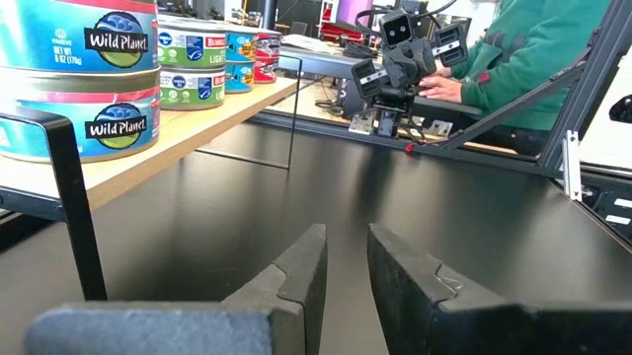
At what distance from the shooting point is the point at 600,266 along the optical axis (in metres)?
0.425

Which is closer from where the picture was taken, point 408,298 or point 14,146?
point 408,298

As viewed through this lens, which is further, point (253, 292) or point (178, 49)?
point (178, 49)

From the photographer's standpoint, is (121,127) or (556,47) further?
(556,47)

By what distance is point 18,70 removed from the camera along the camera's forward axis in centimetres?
14.0

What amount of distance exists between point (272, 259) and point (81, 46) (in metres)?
0.264

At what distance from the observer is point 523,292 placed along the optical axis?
357 mm

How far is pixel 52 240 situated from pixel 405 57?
538mm

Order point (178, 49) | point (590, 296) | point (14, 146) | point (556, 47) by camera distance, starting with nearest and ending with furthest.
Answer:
point (14, 146) < point (178, 49) < point (590, 296) < point (556, 47)

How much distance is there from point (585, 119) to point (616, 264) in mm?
372

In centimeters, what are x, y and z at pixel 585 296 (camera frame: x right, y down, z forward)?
(30.6, 13.3, 36.4)

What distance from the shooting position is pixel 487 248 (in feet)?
1.408

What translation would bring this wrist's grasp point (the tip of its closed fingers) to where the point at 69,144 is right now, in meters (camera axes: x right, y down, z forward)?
(-0.111, -0.034, 0.018)

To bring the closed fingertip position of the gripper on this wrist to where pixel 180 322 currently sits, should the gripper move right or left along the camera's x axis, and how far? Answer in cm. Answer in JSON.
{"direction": "left", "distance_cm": 2.5}

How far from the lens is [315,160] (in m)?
0.631

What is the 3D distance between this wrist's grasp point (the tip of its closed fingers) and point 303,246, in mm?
28

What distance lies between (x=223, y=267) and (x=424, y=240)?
0.852 ft

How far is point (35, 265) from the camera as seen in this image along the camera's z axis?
0.295m

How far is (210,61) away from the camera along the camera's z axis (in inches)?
10.40

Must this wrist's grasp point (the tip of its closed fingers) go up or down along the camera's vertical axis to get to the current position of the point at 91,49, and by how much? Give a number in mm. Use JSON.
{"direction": "up", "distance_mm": 80}

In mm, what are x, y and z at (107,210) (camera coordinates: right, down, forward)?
(-261, 37, 391)

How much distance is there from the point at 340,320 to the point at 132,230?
0.256m

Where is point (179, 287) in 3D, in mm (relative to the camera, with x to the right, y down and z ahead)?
(-132, 101, 301)

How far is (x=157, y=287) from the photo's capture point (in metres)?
0.297

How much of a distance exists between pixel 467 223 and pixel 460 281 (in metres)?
0.465

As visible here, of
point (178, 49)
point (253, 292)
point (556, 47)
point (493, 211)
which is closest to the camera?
point (253, 292)

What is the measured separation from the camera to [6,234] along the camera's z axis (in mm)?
323
